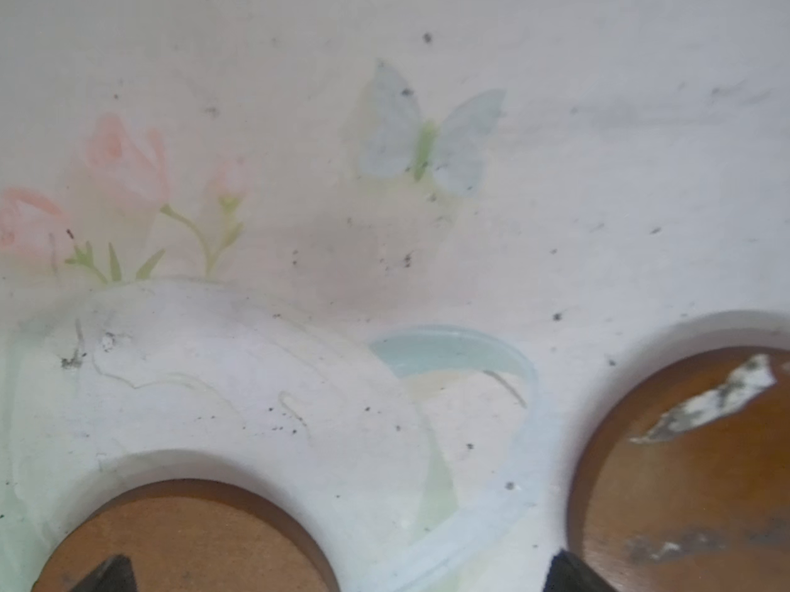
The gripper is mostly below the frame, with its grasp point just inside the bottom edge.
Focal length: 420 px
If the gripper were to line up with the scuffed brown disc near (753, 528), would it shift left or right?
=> Right, as far as I can tell.
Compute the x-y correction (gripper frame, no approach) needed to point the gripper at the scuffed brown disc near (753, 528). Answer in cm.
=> It's 13.5 cm right and 2.7 cm down.
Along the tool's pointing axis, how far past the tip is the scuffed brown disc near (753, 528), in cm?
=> 3.6 cm in the pointing direction.
